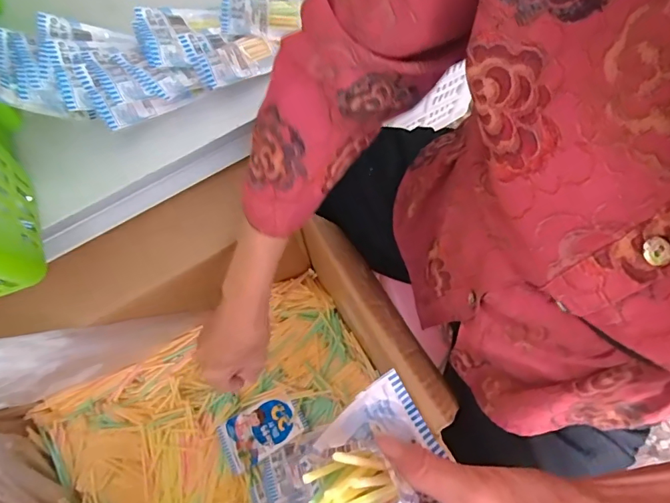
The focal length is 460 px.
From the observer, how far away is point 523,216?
274 mm

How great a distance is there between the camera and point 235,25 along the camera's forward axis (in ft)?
1.453

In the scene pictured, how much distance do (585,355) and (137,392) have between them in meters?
0.506

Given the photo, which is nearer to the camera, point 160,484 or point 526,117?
point 526,117

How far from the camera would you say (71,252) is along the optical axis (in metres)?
0.444

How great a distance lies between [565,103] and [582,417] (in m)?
0.303

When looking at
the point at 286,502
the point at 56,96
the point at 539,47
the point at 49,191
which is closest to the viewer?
the point at 539,47

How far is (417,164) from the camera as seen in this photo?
512 mm

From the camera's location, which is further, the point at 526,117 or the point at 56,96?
the point at 56,96

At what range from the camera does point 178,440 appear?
1.953 feet

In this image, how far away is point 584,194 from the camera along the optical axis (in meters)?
0.242

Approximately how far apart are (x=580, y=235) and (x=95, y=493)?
0.590 m

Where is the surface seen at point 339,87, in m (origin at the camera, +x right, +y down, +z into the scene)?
(0.003, -0.112, 0.315)

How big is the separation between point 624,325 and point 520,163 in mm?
105

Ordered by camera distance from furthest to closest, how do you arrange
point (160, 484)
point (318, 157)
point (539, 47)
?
point (160, 484)
point (318, 157)
point (539, 47)

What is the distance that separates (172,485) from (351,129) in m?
0.501

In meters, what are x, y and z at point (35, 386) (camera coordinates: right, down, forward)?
(-0.290, 0.130, 0.447)

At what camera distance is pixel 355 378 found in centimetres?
59.0

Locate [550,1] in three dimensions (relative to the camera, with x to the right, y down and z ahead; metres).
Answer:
(0.096, -0.111, 0.206)

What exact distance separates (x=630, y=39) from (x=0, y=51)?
18.02 inches

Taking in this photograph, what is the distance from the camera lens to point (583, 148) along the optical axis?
9.00 inches

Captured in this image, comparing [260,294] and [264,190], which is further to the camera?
[260,294]

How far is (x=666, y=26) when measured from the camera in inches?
6.95
